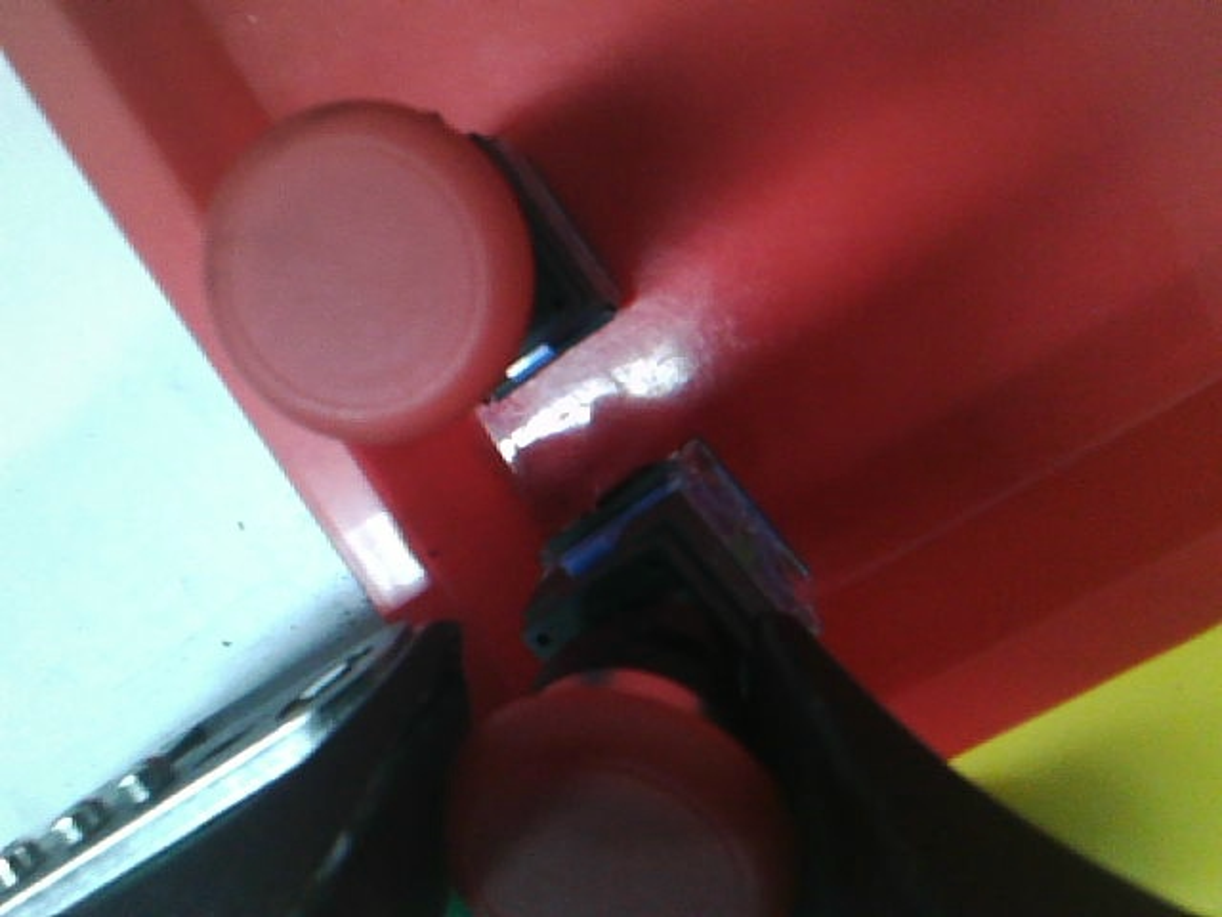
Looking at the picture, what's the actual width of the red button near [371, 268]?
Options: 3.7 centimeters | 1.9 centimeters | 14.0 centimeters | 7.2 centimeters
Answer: 3.7 centimeters
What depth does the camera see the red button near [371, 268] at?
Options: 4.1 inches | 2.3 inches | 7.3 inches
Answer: 4.1 inches
